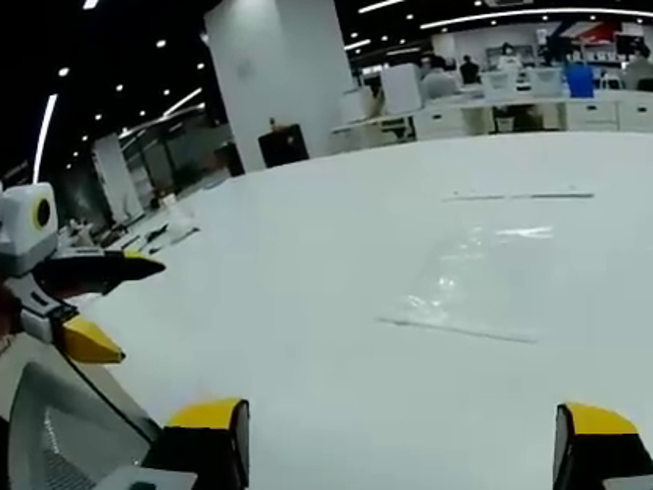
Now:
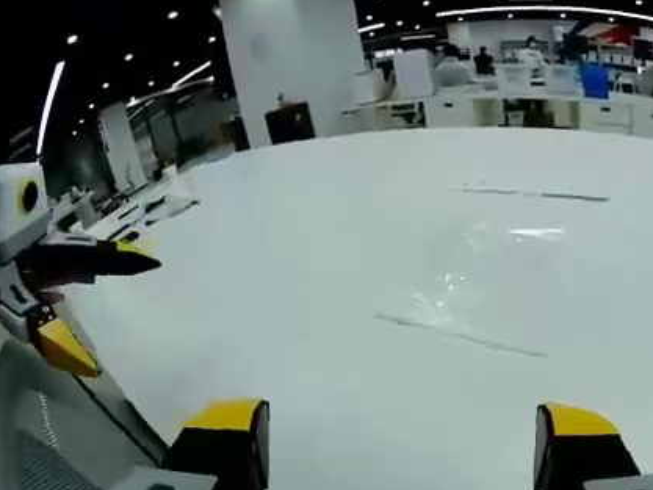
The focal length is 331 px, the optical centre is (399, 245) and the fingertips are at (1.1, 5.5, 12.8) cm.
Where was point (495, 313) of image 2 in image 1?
[489, 309]
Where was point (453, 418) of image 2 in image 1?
[456, 407]
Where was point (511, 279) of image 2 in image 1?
[503, 276]
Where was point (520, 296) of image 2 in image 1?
[513, 291]
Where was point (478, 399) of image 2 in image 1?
[478, 389]
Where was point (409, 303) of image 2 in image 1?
[405, 305]
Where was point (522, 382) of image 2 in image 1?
[521, 373]
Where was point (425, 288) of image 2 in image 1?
[420, 291]
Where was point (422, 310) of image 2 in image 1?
[418, 310]
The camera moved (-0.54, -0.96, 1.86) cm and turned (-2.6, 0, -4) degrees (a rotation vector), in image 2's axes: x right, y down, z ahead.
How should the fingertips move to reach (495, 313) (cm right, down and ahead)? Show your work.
Match in image 1: (489, 309)
Lens distortion: too large to triangulate
Estimated depth ≈ 31.5 cm
Right of the camera ≈ 9.6 cm
Down from the camera ≈ 6.8 cm
From the fingertips = (right, down, depth) - fingertips = (9.6, 6.8, 31.5) - (1.1, 5.5, 12.8) = (8.5, 1.3, 18.7) cm
Between the fingers? no
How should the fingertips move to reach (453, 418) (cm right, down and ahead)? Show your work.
Match in image 1: (456, 407)
Lens distortion: too large to triangulate
Estimated depth ≈ 22.2 cm
Right of the camera ≈ 4.1 cm
Down from the camera ≈ 13.0 cm
From the fingertips = (right, down, depth) - fingertips = (4.1, 13.0, 22.2) - (1.1, 5.5, 12.8) = (3.0, 7.5, 9.4) cm
Between the fingers? no
